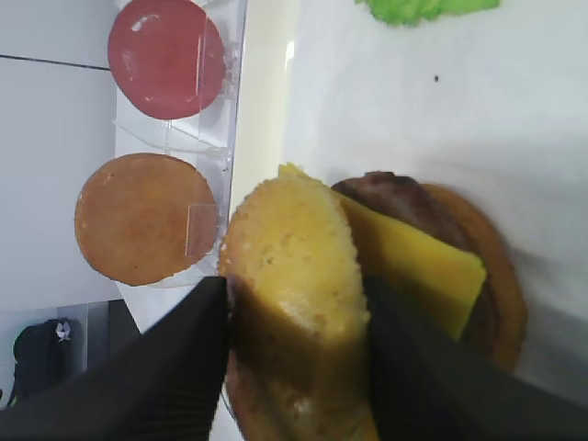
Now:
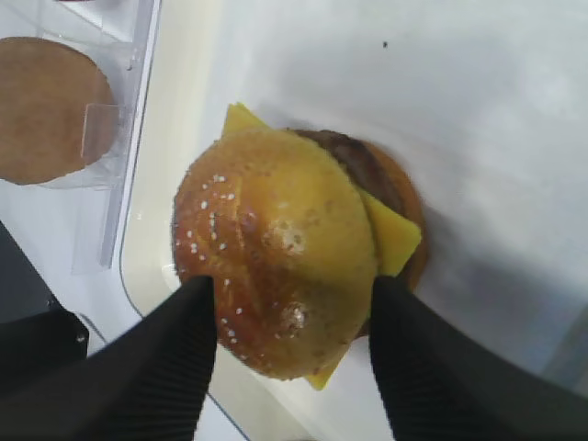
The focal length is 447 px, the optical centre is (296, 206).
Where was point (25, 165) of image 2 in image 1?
[137, 266]
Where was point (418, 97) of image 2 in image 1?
[480, 123]
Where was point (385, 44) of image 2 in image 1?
[435, 78]
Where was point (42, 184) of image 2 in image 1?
[153, 284]
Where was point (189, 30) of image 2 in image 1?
[262, 120]
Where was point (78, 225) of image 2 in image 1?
hidden
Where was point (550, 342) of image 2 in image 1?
out of view
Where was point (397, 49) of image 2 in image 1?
[448, 79]
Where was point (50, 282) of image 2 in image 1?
hidden
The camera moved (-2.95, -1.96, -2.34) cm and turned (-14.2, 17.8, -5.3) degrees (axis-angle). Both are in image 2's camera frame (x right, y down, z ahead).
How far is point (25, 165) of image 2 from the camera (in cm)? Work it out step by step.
Match in image 1: (137, 266)
Lens distortion: small
Without the rotation = (137, 266) rotated by (14.2, -17.8, 5.3) degrees = (-47, 129)
Parallax in x = -47 − 25 = -72 px
Pixels from centre = -47 − 296 = -343 px
Depth = (focal length × move right − pixels from centre × move ahead) ÷ parallax = (447 × (-2.95) − (-343) × (-2.34)) ÷ (-72) = (-1318.65 − 802.62) ÷ (-72) = -2121.27 ÷ (-72) = 29.5 cm
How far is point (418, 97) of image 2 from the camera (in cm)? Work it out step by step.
Match in image 1: (480, 123)
Lens distortion: small
Without the rotation = (480, 123) rotated by (14.2, -17.8, 5.3) degrees = (351, 23)
Parallax in y = 23 − 97 = -74 px
Pixels from centre = 23 − 206 = -183 px
Depth = (focal length × move down − pixels from centre × move ahead) ÷ parallax = (447 × (-1.96) − (-183) × (-2.34)) ÷ (-74) = (-876.12 − 428.22) ÷ (-74) = -1304.34 ÷ (-74) = 17.6 cm
